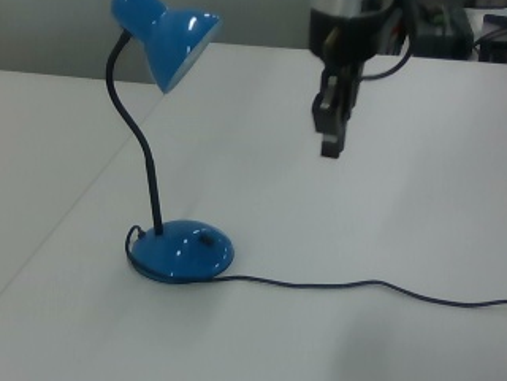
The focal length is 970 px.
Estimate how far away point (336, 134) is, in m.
1.047
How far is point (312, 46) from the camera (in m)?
1.009
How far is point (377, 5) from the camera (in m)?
0.941
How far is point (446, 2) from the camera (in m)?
0.855
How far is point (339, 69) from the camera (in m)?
1.000
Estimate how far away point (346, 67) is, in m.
0.998
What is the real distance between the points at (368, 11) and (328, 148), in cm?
17.5
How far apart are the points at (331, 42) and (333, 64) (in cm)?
2.4
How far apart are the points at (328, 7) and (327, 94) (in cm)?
9.2
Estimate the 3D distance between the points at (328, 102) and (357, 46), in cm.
6.2
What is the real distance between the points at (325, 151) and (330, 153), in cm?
0.6
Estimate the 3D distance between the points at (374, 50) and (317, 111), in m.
0.084
